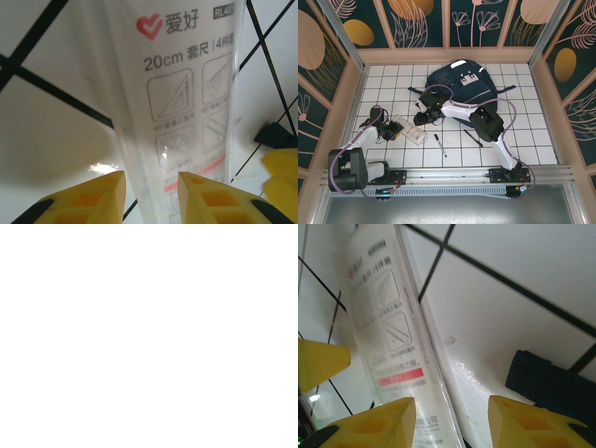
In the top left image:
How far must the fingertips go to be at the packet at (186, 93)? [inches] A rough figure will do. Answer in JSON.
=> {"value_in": 2}
